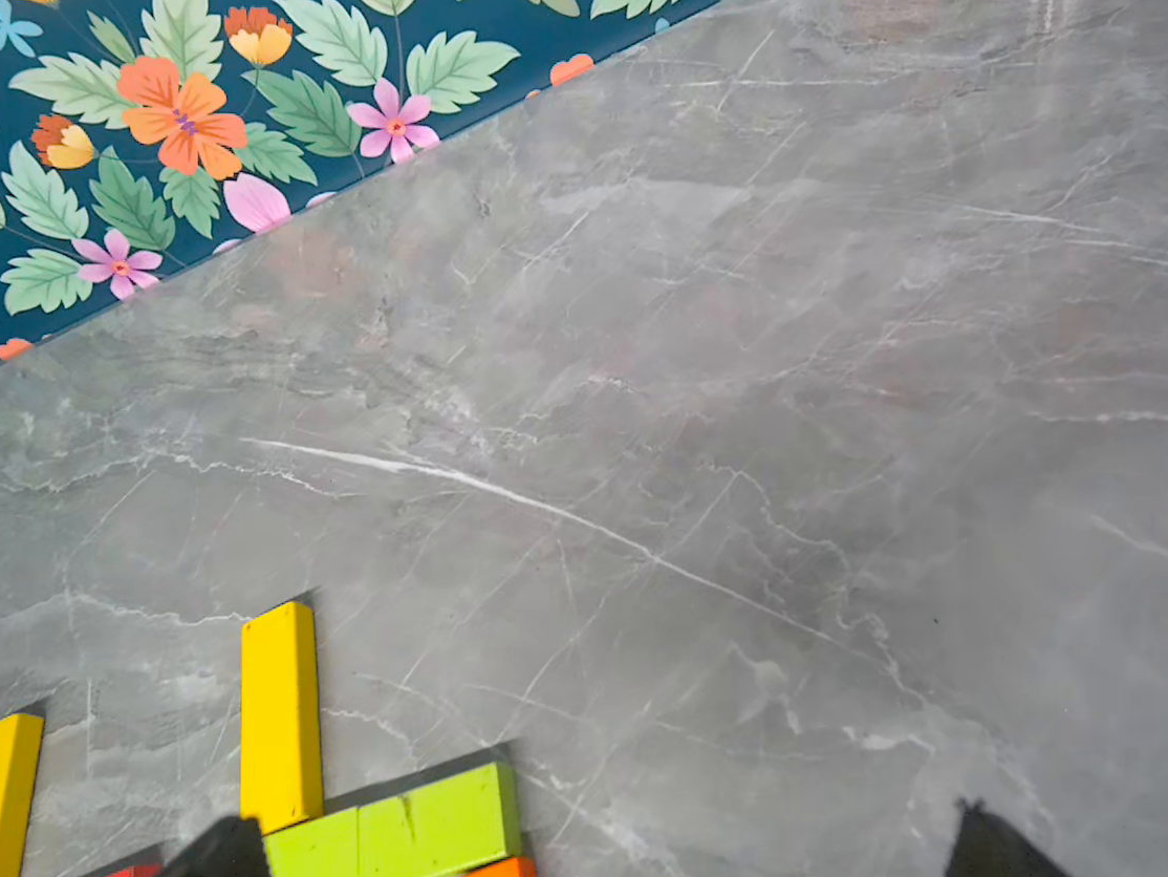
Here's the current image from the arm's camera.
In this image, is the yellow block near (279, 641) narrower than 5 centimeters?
Yes
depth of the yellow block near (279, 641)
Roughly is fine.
32 centimeters
